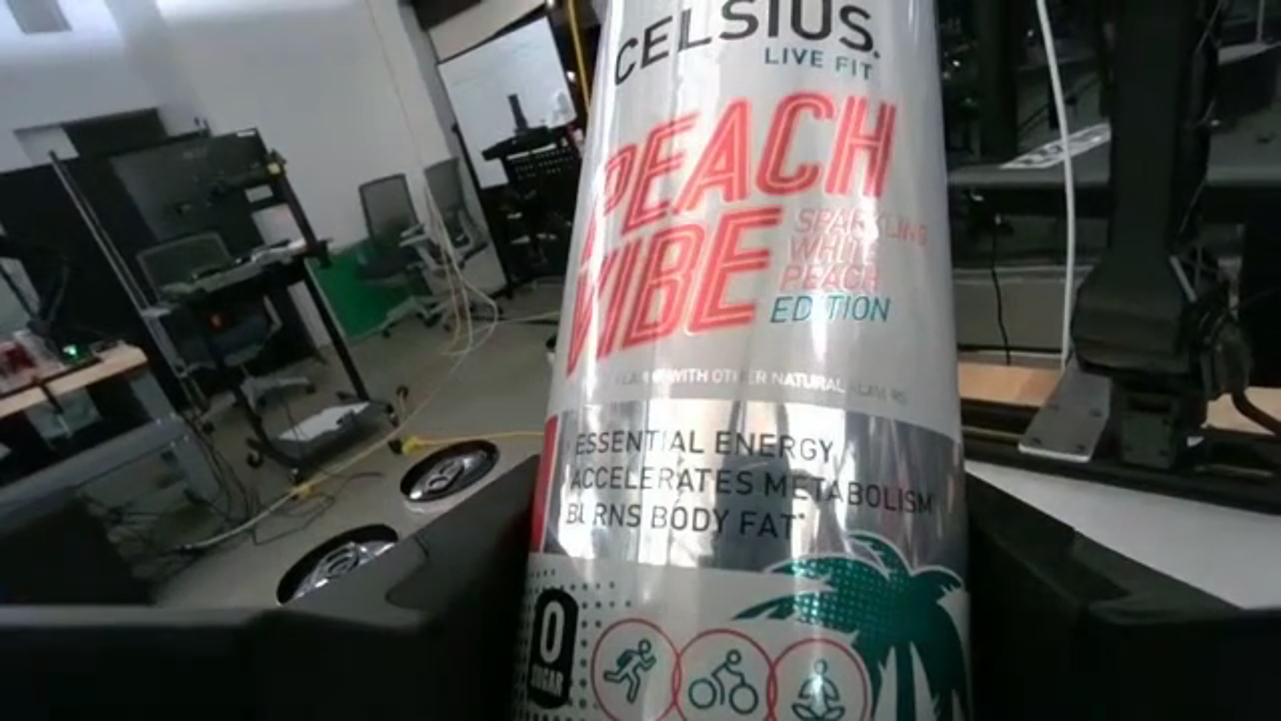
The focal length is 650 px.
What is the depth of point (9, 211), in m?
3.253
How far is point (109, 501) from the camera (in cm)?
251.5
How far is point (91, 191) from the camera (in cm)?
346.7
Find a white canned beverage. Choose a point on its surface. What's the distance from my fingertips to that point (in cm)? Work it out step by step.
Where the fingertips would meet: pixel (706, 479), depth ~ 11.0 cm
White canned beverage: pixel (745, 597), depth ~ 6.2 cm
Forward = object depth - fingertip depth = 6.2 - 11.0 = -4.8 cm
Right of the fingertips ~ -0.1 cm
Down from the fingertips ~ 0.3 cm
Total distance = sqrt(forward**2 + right**2 + down**2) = sqrt((-4.8)**2 + (-0.1)**2 + 0.3**2) = 4.8 cm
